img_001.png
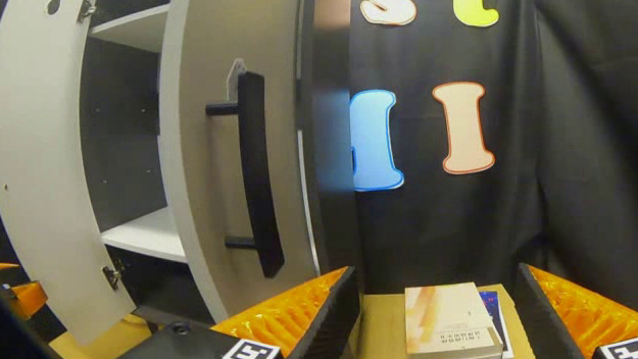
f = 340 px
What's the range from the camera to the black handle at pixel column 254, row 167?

20.2 cm

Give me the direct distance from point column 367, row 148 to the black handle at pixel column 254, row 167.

66.8 cm

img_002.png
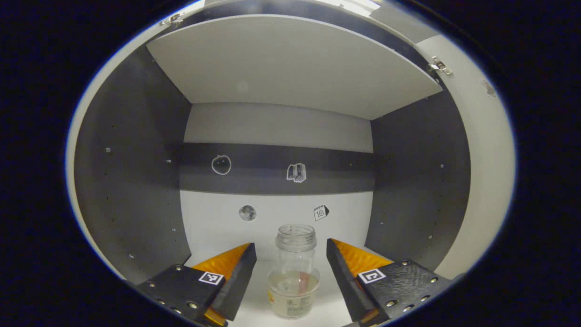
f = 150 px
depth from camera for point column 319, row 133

36.4 cm

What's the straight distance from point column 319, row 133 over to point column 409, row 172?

24.4 cm

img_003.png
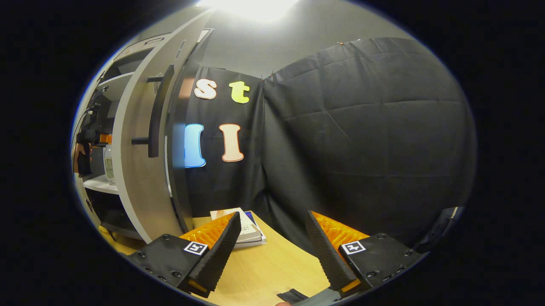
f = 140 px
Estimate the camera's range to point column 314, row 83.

74.5 cm

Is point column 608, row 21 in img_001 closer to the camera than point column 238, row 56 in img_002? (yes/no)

no

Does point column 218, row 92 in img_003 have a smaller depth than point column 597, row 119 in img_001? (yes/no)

no

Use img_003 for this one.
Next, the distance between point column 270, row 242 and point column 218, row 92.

120.1 cm

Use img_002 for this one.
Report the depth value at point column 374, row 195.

37.7 cm

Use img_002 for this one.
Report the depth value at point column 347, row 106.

33.7 cm

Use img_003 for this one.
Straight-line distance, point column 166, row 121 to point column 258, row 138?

84.7 cm

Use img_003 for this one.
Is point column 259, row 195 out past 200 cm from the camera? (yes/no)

no

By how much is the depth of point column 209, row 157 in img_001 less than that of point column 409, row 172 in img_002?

5.6 cm

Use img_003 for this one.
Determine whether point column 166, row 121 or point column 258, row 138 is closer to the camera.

point column 166, row 121

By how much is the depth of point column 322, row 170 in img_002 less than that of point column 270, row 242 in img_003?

16.1 cm

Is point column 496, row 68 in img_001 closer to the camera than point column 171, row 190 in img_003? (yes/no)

no

